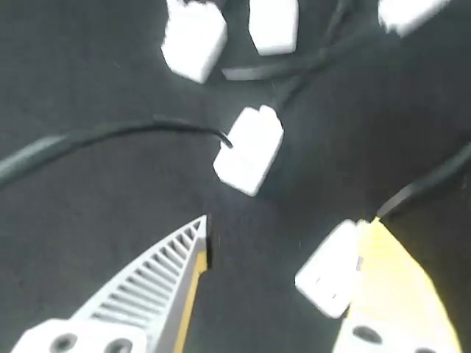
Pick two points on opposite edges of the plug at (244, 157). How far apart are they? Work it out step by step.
True span ≈ 6.5 cm
Edges: (231, 185), (270, 107)
Apparent span = √((270 - 231)² + (185 - 107)²) = 87 px
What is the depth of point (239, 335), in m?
0.209
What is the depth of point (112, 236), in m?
0.233
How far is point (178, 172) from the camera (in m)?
0.245
